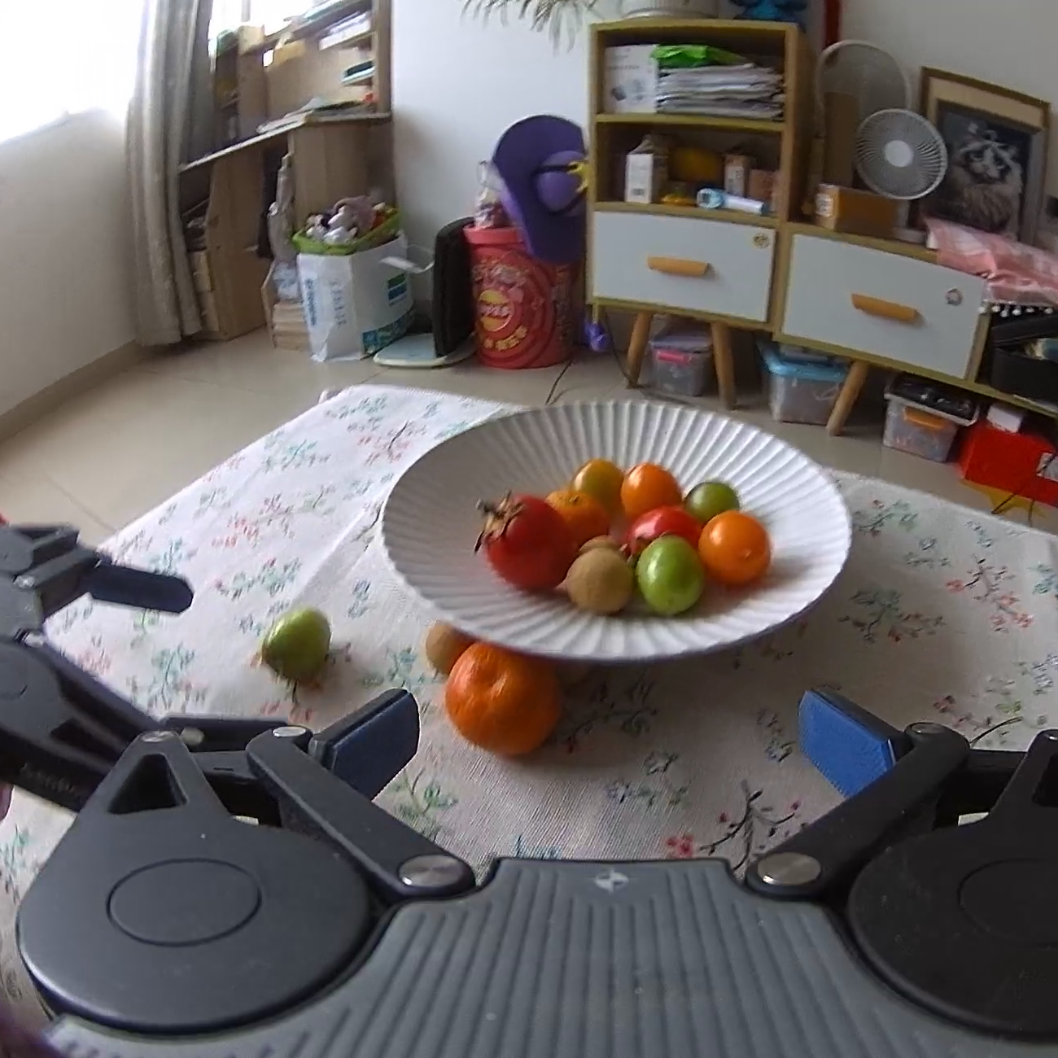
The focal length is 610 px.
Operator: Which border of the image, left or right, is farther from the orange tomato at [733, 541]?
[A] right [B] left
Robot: [B] left
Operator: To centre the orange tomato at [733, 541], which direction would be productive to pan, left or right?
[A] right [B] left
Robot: [A] right
